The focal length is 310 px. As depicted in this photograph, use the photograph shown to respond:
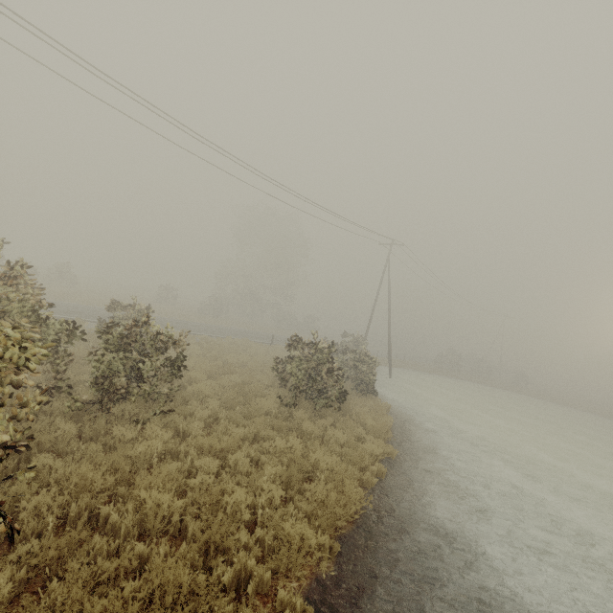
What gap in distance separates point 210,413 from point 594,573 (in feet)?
31.0

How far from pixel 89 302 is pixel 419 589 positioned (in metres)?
30.7

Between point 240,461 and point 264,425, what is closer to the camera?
point 240,461

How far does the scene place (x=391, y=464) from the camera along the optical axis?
30.1ft

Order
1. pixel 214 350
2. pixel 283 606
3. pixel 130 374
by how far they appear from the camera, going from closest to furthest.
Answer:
pixel 283 606 → pixel 130 374 → pixel 214 350

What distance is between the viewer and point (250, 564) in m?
4.09

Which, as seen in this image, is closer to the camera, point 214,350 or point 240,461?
point 240,461

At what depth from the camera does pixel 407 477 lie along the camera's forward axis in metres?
8.58

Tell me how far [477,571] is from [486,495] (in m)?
3.81

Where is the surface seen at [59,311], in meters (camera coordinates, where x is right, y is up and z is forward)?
(-14.82, -0.32, 18.42)

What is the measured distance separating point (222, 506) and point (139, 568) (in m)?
1.34

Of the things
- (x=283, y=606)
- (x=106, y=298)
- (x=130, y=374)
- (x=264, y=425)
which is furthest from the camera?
(x=106, y=298)

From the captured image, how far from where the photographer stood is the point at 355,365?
15562mm

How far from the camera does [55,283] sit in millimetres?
33312

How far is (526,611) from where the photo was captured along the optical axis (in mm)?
4977

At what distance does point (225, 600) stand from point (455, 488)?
293 inches

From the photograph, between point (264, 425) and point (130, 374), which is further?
point (264, 425)
